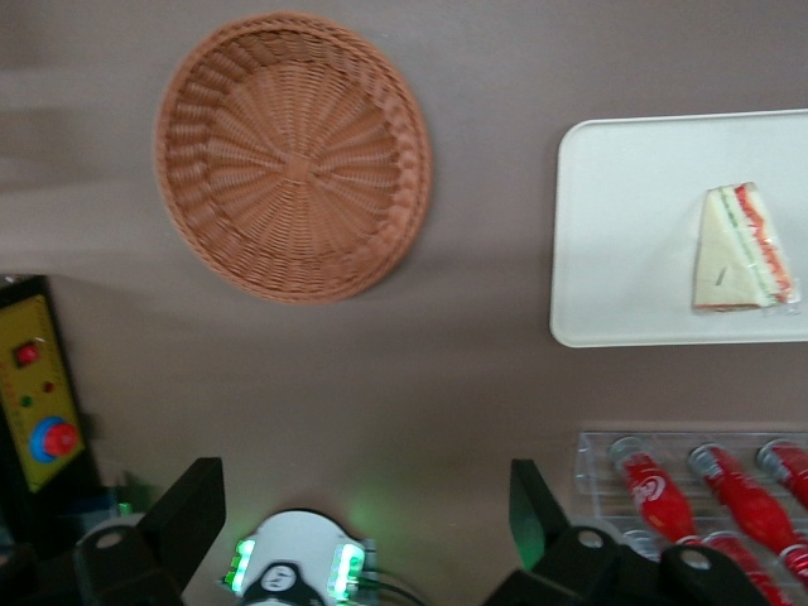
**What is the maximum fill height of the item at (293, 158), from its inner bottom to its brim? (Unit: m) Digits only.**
0.046

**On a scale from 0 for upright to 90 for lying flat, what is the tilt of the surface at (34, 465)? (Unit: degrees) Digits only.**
3

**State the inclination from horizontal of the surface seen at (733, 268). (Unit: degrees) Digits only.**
83

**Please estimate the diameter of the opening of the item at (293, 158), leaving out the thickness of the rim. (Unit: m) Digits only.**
0.276

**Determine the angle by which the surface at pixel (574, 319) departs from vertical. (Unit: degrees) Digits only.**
89

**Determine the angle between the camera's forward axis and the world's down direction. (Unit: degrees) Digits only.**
19

